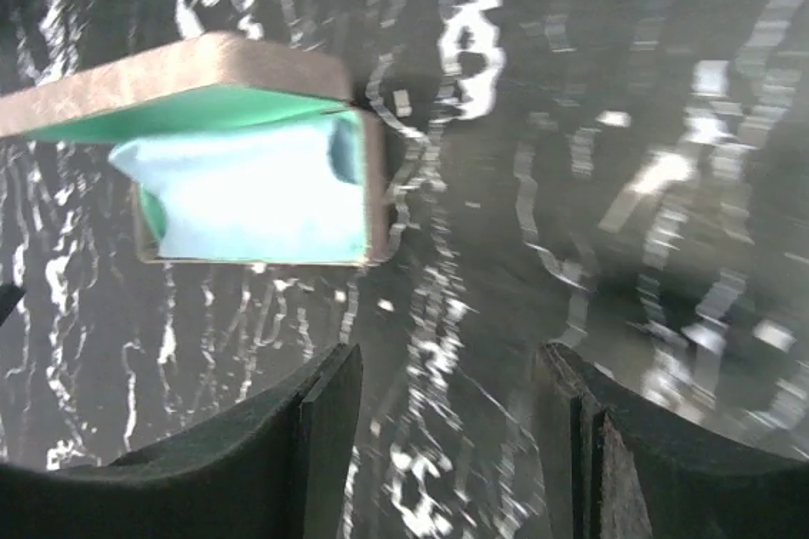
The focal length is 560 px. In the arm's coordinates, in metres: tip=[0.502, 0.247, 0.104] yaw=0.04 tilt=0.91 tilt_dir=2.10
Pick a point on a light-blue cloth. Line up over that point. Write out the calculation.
Light-blue cloth: pixel (272, 192)
Spot straight below the gripper: (542, 302)
Error right in the image ≈ -0.134 m
Error up in the image ≈ 0.044 m
Image right, in the arm's axes = (cos(yaw), sin(yaw)) = (cos(0.04), sin(0.04)) = (0.999, 0.040)
Image up, in the arm's axes = (-sin(yaw), cos(yaw)) = (-0.040, 0.999)
Move = error right × image right + error up × image up = -0.134 × (0.999, 0.040) + 0.044 × (-0.040, 0.999) = (-0.136, 0.039) m
New position = tip + move = (0.502, 0.247) + (-0.136, 0.039) = (0.366, 0.286) m
Length of the move = √((-0.136)² + 0.039²) = 0.141 m
Lined up already (within 0.02 m)? 0.141 ≥ 0.02, so no
